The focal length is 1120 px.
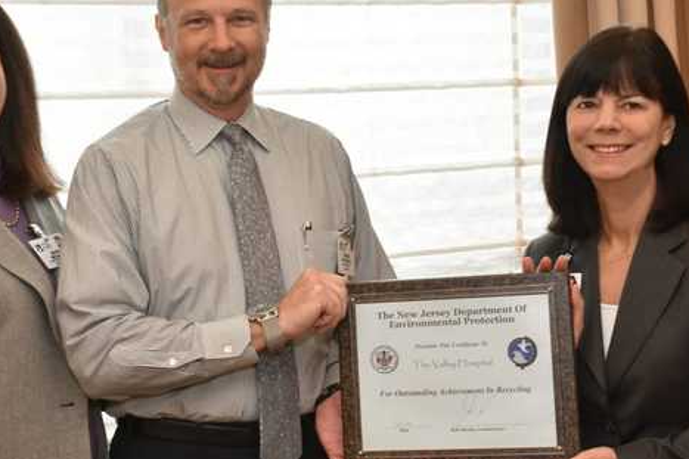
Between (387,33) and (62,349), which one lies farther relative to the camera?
(387,33)

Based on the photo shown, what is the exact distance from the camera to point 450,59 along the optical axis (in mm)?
3568

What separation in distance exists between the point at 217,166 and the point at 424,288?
0.53 m

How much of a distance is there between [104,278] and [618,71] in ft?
3.61

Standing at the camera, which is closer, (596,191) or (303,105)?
(596,191)

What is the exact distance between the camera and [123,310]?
221cm

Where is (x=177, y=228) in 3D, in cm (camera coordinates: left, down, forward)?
(35, 0, 231)

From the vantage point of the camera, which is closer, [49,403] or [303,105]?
[49,403]

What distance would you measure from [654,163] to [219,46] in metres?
0.93

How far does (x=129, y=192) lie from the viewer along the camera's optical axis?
231 cm

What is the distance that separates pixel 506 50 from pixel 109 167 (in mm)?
1711

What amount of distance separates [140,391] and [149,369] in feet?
0.23

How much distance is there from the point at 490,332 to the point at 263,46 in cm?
79

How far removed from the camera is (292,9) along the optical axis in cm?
333

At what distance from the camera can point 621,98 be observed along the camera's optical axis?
2255 millimetres

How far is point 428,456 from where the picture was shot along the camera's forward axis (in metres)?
2.24

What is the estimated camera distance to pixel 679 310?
2.17 meters

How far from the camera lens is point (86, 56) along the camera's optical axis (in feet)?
10.1

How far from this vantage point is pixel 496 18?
11.8 feet

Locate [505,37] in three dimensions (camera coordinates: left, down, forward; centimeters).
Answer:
(-51, -61, 362)

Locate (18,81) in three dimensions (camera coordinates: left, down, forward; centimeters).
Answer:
(70, -32, 240)
